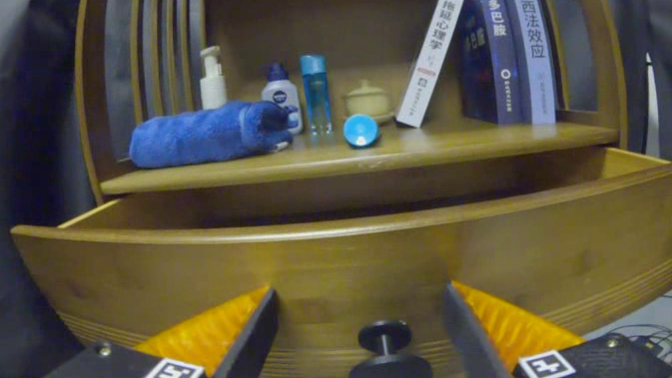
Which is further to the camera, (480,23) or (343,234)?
(480,23)

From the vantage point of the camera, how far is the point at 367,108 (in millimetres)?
483

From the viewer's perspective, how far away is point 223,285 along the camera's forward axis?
0.154m

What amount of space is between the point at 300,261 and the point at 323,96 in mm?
419

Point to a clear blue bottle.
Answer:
[315, 92]

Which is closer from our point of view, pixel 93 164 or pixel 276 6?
pixel 93 164

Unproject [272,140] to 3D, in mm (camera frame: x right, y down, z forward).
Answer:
(-71, -61, 352)

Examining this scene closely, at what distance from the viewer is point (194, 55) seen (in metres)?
0.516

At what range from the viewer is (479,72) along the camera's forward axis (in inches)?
15.98

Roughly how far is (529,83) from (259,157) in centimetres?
32.3

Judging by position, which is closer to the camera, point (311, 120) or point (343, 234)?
point (343, 234)

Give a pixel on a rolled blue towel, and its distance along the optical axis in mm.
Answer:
(207,134), 309 mm

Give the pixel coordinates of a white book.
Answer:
(431, 52)

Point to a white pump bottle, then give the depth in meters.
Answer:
(212,80), 0.476 meters

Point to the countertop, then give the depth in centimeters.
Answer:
(472, 143), 26.5 centimeters

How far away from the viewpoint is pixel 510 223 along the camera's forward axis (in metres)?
0.140

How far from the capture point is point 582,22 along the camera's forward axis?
549 millimetres

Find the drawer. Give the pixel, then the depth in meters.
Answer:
[361,264], 0.147 meters

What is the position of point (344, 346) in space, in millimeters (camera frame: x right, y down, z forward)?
(3, 100, 161)

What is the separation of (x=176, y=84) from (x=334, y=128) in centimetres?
28.4

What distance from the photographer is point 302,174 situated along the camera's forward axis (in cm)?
26.1

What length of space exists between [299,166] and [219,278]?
134 millimetres

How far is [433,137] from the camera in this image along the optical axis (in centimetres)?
32.3
